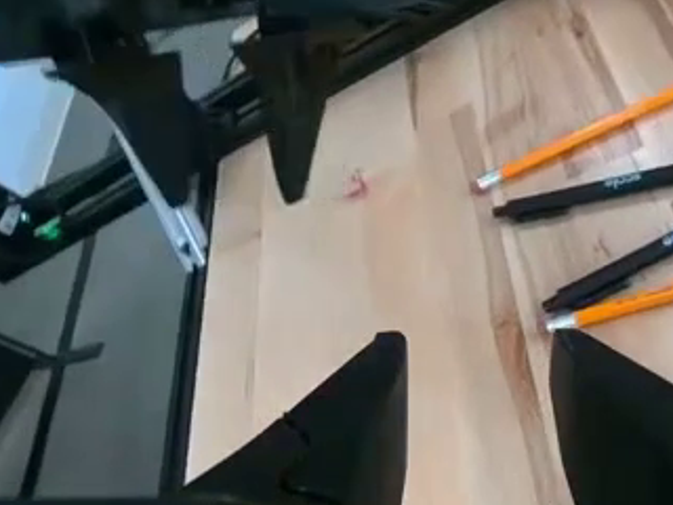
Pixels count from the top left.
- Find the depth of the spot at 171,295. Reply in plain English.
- Depth: 2.076 meters.
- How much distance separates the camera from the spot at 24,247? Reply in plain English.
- 0.693 meters.
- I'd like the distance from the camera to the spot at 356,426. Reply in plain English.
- 0.071 meters, roughly.
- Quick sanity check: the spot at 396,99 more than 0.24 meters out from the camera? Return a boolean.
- True
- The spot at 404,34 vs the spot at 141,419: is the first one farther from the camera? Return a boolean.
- False
